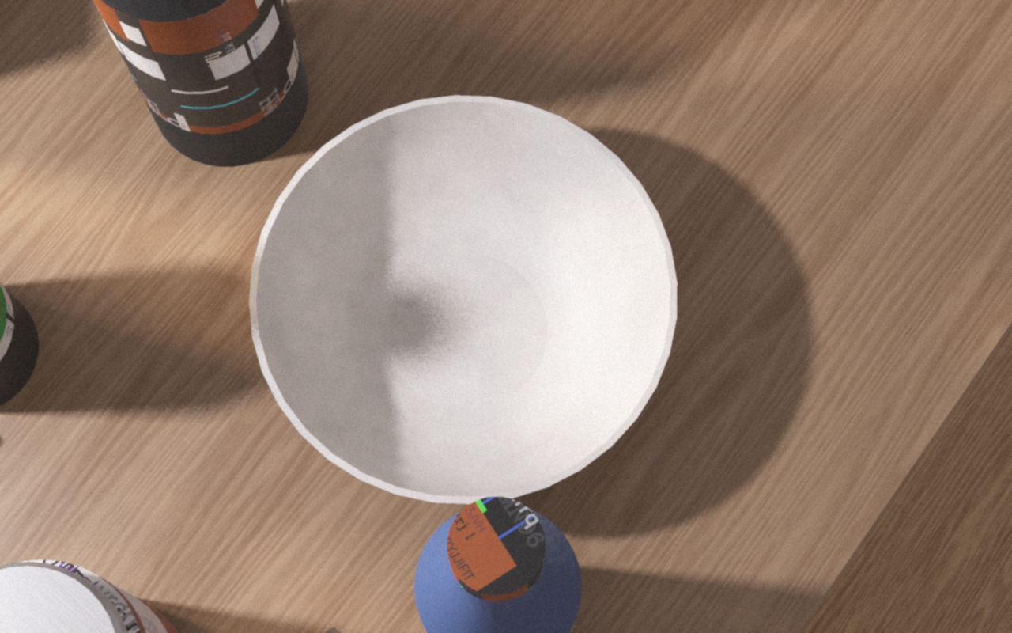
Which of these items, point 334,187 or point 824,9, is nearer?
point 334,187

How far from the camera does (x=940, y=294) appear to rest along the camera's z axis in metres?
0.763

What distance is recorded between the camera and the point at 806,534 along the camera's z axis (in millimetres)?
731

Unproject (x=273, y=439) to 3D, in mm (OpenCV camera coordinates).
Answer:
(-105, 56, 744)

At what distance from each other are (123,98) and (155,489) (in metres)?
0.193

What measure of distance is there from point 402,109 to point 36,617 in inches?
10.54

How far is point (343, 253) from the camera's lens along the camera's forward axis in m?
0.750

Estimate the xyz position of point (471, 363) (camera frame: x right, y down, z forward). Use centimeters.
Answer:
(-1.6, 2.1, 75.0)

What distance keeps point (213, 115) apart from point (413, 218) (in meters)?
0.103

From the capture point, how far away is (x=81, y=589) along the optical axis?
60.1 centimetres

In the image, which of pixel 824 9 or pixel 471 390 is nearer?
pixel 471 390

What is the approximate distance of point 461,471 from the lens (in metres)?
0.714

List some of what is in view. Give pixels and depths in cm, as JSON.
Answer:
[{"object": "bottle", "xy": [498, 573], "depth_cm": 49.6}]

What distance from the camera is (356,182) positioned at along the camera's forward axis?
74.2 centimetres

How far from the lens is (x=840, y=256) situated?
76.9 cm

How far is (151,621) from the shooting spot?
0.654 metres

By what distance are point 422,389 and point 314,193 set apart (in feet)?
0.332

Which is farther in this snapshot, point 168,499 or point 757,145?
point 757,145
